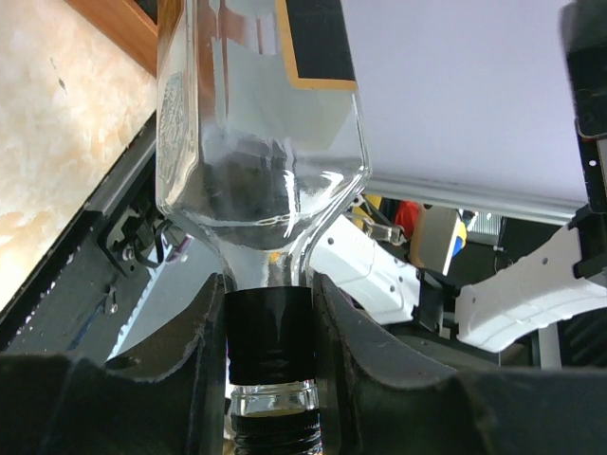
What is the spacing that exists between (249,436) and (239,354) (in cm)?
2.1

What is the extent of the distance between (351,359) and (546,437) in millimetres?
44

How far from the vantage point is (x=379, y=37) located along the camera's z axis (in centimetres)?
57.2

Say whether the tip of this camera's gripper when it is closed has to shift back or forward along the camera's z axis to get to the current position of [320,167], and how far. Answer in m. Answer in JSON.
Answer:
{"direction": "back", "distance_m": 0.025}

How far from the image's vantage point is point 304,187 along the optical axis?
0.124m

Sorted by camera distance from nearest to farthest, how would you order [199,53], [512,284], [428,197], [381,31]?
1. [199,53]
2. [512,284]
3. [381,31]
4. [428,197]

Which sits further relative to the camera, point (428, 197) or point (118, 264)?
point (428, 197)

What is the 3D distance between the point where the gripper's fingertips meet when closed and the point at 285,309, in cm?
2.9

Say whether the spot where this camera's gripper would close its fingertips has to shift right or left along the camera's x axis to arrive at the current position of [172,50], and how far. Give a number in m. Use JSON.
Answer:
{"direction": "left", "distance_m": 0.031}

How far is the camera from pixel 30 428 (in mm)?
29

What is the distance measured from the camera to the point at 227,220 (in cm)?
12.2

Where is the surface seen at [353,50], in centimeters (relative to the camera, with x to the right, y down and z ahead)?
(7.0, -25.4, 59.3)

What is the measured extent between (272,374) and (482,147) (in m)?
0.655

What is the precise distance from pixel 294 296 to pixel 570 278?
314 mm

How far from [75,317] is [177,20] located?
11.48 inches

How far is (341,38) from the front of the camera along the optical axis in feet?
0.423

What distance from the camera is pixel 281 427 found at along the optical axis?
0.109m

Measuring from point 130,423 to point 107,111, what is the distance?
342mm

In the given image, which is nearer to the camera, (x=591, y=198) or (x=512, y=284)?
(x=591, y=198)

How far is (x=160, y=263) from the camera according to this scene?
0.451m

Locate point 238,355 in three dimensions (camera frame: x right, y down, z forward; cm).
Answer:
(-1.9, 3.7, 11.7)

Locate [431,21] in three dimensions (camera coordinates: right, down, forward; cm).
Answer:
(16.3, -26.5, 53.7)

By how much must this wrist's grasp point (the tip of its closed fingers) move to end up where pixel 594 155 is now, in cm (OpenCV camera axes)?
(15.0, -5.4, 5.7)

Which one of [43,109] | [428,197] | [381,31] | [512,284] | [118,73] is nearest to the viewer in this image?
[43,109]

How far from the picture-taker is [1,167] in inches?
9.52

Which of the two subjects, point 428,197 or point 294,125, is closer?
point 294,125

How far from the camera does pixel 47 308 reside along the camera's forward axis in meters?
0.300
